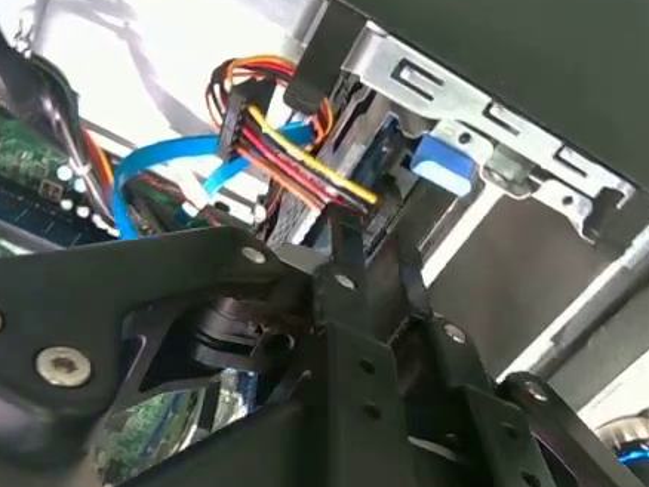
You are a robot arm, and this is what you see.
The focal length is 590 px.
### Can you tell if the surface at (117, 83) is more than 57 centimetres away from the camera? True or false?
false

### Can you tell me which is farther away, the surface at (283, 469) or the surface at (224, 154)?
the surface at (224, 154)

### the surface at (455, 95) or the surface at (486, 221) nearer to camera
the surface at (455, 95)

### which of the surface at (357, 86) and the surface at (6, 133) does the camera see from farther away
the surface at (6, 133)

